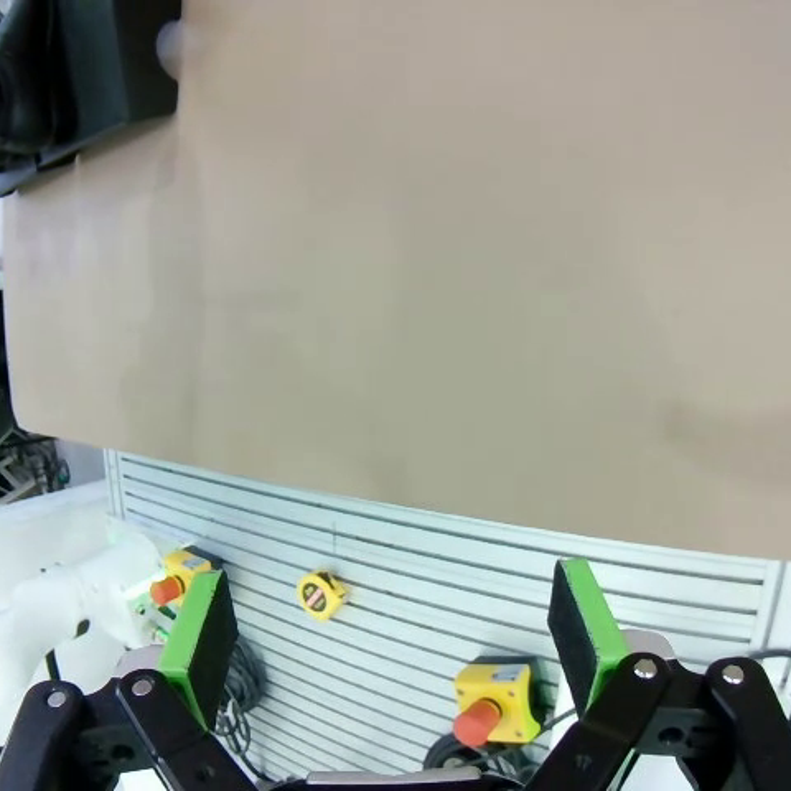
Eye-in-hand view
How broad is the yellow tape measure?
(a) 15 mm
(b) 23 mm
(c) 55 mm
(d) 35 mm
c
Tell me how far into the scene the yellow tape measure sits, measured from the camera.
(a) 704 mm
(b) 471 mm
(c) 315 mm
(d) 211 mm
a
